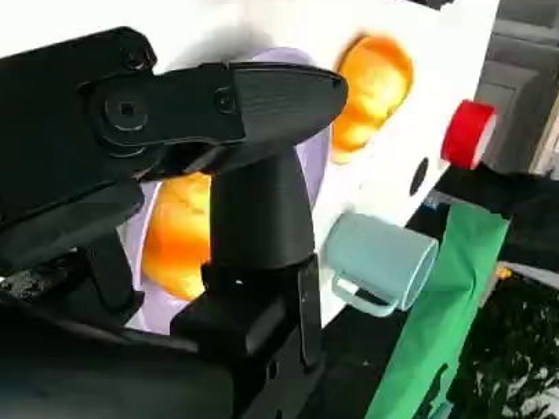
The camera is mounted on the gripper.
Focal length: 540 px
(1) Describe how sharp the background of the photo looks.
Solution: Blurry and soft
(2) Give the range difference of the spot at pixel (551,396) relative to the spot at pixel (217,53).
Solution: approximately 402 centimetres
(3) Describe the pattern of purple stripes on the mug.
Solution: The mug has no purple stripes; it is a plain pale blue-green.
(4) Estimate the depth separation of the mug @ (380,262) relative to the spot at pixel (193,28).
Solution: approximately 25 centimetres
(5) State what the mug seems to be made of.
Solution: Ceramic or plastic
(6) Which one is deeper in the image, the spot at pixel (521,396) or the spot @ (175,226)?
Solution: the spot at pixel (521,396)
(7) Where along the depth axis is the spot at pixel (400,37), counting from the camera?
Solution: approximately 52 centimetres
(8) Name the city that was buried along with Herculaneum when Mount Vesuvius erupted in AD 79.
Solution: Pompeii was buried along with Herculaneum in that eruption.
